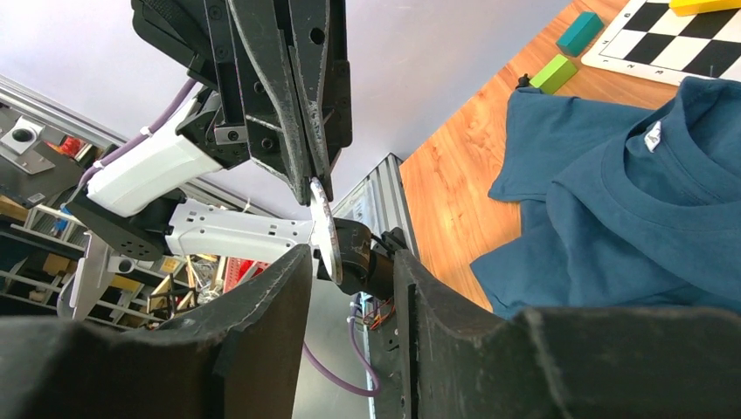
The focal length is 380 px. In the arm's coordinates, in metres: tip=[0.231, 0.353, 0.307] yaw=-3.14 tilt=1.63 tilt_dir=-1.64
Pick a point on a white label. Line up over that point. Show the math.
White label: at (652, 139)
Spot straight below the gripper: (351, 252)
Error right in the image ~ 0.115 m
Error up in the image ~ 0.158 m
Image right, in the arm's axes = (cos(yaw), sin(yaw)) = (cos(-3.14), sin(-3.14)) = (-1.000, -0.002)
Image up, in the arm's axes = (-sin(yaw), cos(yaw)) = (0.002, -1.000)
Move = error right * image right + error up * image up = 0.115 * (-1.000, -0.002) + 0.158 * (0.002, -1.000) = (-0.115, -0.158) m
Target = tip + move = (0.231, 0.353) + (-0.115, -0.158) = (0.116, 0.195) m
Distance to move = sqrt((-0.115)**2 + (-0.158)**2) = 0.195 m
Lined up already (within 0.02 m)? 0.195 >= 0.02, so no
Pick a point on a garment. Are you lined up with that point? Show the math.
Garment: at (628, 242)
Spot straight below the gripper: (351, 252)
Error right in the image ~ 0.060 m
Error up in the image ~ 0.097 m
Image right, in the arm's axes = (cos(yaw), sin(yaw)) = (cos(-3.14), sin(-3.14)) = (-1.000, -0.002)
Image up, in the arm's axes = (-sin(yaw), cos(yaw)) = (0.002, -1.000)
Move = error right * image right + error up * image up = 0.060 * (-1.000, -0.002) + 0.097 * (0.002, -1.000) = (-0.060, -0.097) m
Target = tip + move = (0.231, 0.353) + (-0.060, -0.097) = (0.171, 0.256) m
Distance to move = sqrt((-0.060)**2 + (-0.097)**2) = 0.114 m
Lined up (within 0.02 m)? 0.114 >= 0.02, so no
